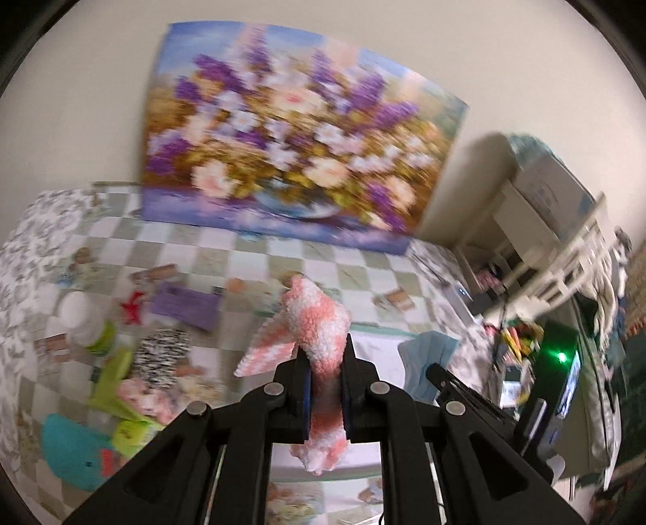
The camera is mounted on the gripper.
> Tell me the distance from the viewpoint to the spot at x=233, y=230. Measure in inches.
18.1 inches
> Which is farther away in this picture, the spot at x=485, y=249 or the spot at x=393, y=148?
the spot at x=485, y=249
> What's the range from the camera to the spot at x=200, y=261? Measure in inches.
15.5 inches
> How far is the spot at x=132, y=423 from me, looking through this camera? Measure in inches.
7.5 inches
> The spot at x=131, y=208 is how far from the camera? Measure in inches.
16.0 inches
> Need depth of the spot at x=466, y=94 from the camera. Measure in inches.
14.2 inches
